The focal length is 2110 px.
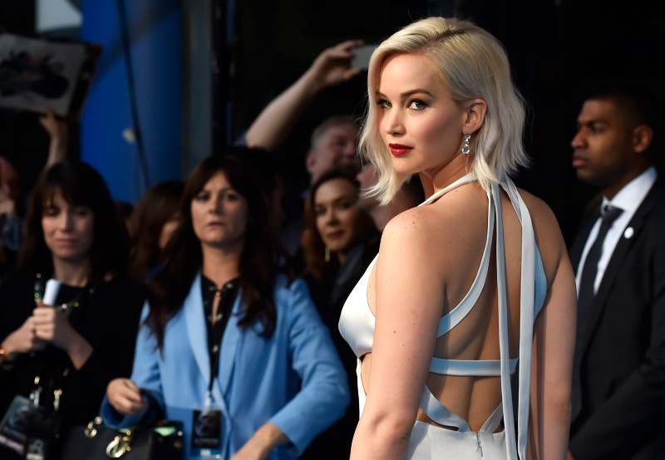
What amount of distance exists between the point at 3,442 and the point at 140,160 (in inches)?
205

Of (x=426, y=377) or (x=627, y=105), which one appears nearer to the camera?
(x=426, y=377)

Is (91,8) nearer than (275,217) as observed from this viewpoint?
No

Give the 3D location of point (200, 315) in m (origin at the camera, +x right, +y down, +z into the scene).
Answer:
(-0.43, 0.28, 6.90)

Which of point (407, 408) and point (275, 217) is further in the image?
point (275, 217)

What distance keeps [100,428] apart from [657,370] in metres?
1.94

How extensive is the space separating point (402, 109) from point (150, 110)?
810cm

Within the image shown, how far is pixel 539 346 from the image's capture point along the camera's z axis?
14.0ft

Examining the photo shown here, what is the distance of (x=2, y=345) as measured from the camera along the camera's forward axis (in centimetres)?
741

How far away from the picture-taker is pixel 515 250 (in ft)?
13.1

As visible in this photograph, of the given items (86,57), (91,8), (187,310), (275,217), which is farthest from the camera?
(91,8)

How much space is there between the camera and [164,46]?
1200cm

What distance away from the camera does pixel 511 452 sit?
159 inches

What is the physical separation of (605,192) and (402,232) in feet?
15.8

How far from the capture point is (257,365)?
22.2 ft

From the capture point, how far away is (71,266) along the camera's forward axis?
7949 millimetres

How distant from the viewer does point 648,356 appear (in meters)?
7.27

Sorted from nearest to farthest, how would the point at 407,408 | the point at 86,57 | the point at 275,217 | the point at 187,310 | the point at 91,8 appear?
1. the point at 407,408
2. the point at 187,310
3. the point at 275,217
4. the point at 86,57
5. the point at 91,8

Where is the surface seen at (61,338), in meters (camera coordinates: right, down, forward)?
(-0.92, 0.37, 7.18)

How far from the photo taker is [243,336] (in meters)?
6.80

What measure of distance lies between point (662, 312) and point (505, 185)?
134 inches

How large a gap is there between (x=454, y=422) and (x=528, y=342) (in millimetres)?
206

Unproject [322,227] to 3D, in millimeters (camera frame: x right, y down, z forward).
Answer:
(-45, -13, 9102)
